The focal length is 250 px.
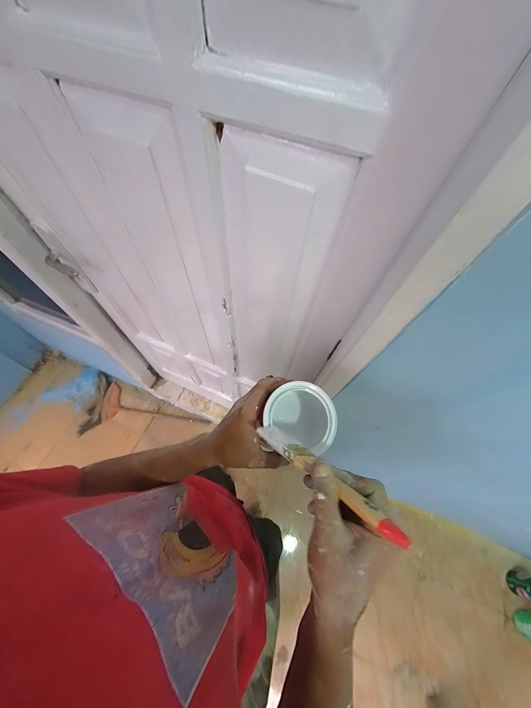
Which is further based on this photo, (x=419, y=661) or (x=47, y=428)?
(x=47, y=428)

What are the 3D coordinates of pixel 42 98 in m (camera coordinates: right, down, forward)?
(-0.310, -0.355, 0.353)

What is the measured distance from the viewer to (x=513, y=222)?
0.605 ft

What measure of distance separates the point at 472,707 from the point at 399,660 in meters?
0.244

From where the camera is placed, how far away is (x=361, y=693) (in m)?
1.018

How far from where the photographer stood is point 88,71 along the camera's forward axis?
298 millimetres

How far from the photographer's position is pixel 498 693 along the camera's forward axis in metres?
1.055

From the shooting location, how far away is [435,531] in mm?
1321

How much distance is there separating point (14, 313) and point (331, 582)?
65.54 inches

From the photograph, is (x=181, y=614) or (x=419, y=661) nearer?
(x=181, y=614)

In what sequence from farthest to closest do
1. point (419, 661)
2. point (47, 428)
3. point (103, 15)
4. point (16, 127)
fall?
point (47, 428) > point (419, 661) > point (16, 127) > point (103, 15)

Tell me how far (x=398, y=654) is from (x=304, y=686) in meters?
1.374

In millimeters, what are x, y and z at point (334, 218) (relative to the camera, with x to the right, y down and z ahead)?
(87, -169, 317)

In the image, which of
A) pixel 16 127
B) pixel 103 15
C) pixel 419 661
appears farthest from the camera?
pixel 419 661

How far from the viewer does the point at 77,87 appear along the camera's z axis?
321 millimetres

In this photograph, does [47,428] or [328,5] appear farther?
[47,428]

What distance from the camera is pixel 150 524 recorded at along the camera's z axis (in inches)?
11.48

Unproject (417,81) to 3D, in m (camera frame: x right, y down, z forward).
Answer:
(0.121, -0.216, 0.201)

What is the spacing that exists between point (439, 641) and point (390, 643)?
0.269 meters

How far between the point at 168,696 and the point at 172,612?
4.6 centimetres

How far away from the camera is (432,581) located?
48.64 inches

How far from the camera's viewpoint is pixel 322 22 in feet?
0.627

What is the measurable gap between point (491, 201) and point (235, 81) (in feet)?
0.807
